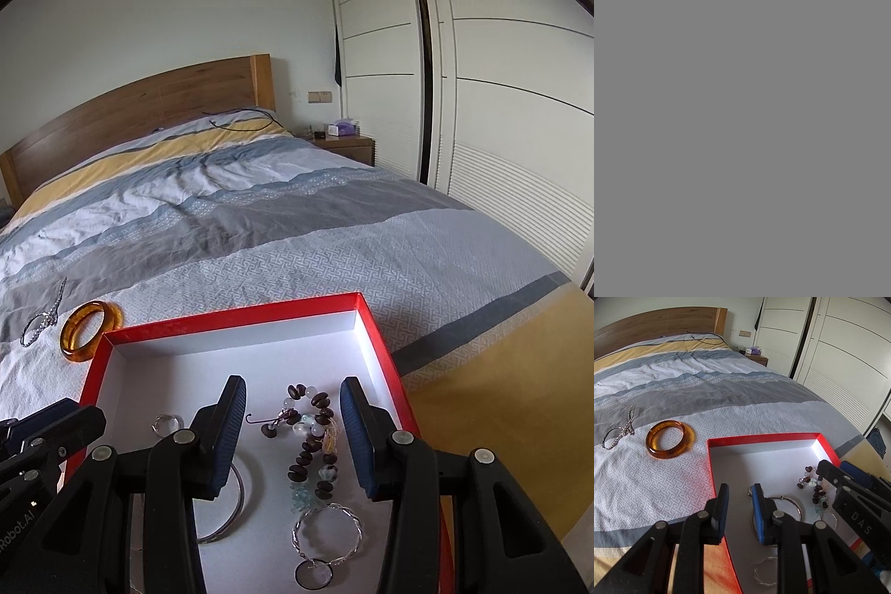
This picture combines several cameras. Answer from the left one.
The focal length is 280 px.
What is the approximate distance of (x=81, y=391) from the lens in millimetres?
179

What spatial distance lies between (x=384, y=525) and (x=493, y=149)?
116.2 cm

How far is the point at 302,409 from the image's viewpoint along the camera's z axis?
0.535 feet

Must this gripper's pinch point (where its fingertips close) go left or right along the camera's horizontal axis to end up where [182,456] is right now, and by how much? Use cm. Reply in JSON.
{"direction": "left", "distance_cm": 3.1}

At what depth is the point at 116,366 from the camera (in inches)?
7.35

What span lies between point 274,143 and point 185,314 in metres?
0.871

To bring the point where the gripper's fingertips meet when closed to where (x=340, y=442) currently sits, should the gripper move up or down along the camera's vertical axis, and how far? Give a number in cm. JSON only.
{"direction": "down", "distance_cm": 4.2}

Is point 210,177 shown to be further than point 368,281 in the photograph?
Yes

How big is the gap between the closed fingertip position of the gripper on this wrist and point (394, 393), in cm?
5.7

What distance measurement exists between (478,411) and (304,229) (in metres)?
0.266

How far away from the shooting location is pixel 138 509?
0.388 ft

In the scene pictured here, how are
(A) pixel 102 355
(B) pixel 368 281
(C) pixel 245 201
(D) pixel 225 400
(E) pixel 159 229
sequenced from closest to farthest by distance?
(D) pixel 225 400
(A) pixel 102 355
(B) pixel 368 281
(E) pixel 159 229
(C) pixel 245 201

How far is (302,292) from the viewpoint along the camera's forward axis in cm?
25.0

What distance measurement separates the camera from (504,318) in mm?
199

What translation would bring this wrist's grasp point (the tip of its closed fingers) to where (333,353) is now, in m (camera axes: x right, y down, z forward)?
(0.027, -0.003, 0.070)

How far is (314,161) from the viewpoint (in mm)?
627

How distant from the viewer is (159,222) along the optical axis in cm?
41.3

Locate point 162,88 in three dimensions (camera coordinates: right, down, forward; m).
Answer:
(-0.741, -1.187, 1.119)

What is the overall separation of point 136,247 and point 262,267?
21.1 centimetres

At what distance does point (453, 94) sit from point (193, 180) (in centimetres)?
107.7

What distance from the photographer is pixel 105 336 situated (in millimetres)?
182

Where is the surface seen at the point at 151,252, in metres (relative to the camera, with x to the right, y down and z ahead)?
(-0.191, -0.061, 0.334)

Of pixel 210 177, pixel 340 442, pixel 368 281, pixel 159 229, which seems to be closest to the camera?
pixel 340 442

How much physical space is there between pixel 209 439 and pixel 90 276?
14.24 inches

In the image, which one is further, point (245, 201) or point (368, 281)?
point (245, 201)

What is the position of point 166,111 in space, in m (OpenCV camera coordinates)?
(-0.727, -1.060, 1.210)

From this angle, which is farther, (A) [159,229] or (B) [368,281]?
(A) [159,229]
